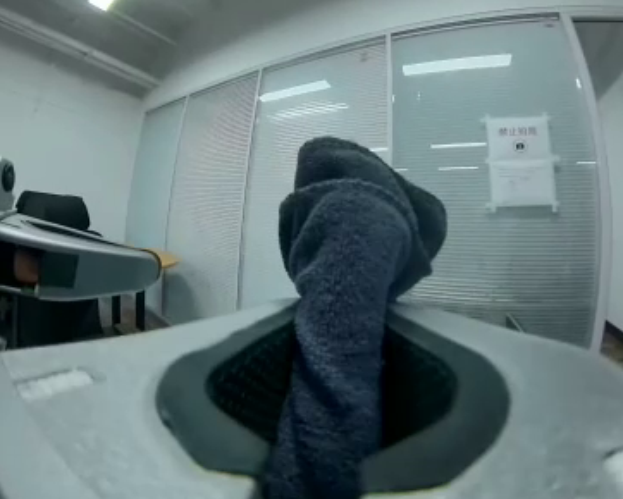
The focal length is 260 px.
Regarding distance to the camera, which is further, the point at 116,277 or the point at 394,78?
the point at 394,78

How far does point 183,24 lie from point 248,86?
7.140ft

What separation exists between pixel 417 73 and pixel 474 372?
67.36 inches

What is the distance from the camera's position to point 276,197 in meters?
1.849

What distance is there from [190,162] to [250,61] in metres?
1.179

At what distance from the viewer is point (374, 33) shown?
52.87 inches

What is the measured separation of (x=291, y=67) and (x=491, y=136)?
5.169 ft

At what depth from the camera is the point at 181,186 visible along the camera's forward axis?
8.224 feet

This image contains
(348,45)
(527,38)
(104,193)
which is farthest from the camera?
(104,193)

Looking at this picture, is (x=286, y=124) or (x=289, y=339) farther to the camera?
(x=286, y=124)

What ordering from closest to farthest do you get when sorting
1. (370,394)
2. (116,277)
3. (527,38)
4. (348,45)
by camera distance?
(370,394)
(116,277)
(527,38)
(348,45)

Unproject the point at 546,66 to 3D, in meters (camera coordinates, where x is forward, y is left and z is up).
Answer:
(0.866, -1.314, 0.915)

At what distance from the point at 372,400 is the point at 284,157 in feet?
6.121

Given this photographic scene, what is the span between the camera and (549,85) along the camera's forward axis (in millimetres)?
882

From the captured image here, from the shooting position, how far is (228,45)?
2148 millimetres

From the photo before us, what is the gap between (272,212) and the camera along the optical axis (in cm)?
187.2

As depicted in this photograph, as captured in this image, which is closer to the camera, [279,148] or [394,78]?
[394,78]

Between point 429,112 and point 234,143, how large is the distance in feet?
5.226

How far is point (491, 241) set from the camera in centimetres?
115.2

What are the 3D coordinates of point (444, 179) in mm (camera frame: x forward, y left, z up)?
(1238, -707, 341)

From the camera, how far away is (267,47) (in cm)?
186.1

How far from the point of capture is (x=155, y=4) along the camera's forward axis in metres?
2.175

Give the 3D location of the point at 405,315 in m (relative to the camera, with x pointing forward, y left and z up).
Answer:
(0.087, -0.031, -0.023)
